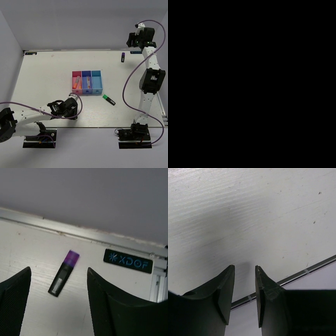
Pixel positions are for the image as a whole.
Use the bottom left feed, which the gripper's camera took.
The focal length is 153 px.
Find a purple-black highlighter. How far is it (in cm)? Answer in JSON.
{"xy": [64, 279], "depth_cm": 33.5}
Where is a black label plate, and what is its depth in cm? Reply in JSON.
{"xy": [128, 261], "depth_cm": 34.9}
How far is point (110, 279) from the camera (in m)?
0.340
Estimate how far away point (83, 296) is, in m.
0.333
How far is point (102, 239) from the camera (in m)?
0.376
